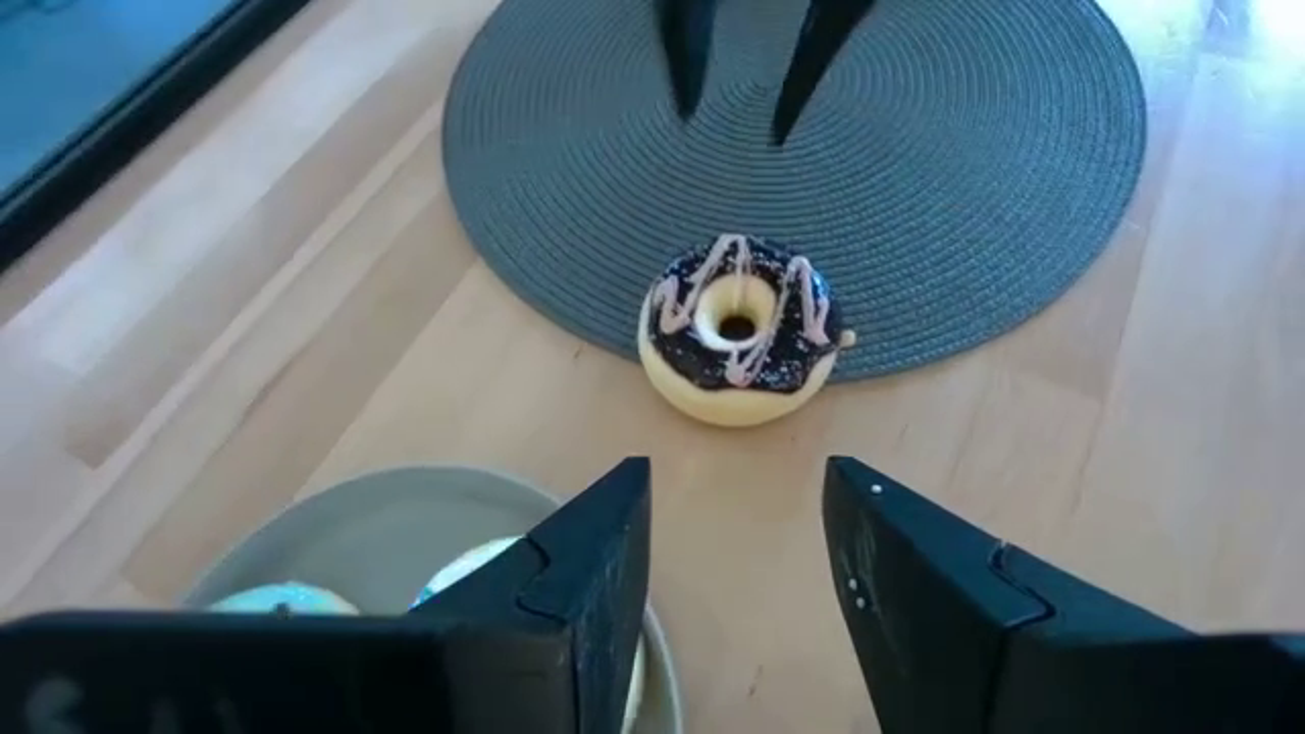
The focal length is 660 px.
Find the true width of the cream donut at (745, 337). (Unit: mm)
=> Around 81 mm, I'd say.
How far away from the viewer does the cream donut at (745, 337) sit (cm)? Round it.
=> Somewhere near 27 cm.
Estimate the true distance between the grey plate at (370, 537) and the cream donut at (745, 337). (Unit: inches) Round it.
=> Roughly 7 in in a straight line.
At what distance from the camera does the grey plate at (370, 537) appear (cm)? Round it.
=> Approximately 27 cm.
